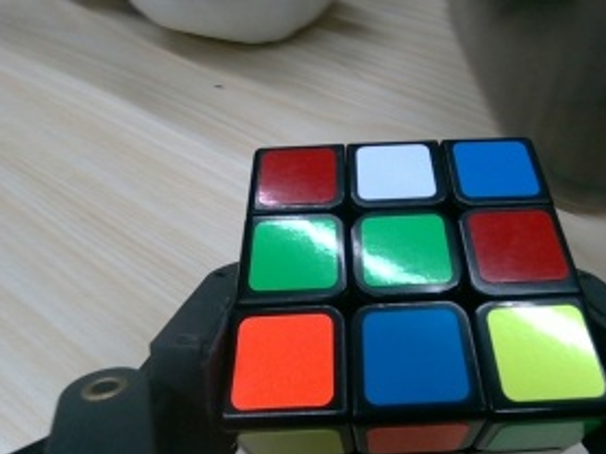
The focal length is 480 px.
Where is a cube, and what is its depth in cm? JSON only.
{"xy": [417, 383], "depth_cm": 5.9}
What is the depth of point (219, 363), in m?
0.07
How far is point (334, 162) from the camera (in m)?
0.08
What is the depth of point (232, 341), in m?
0.06
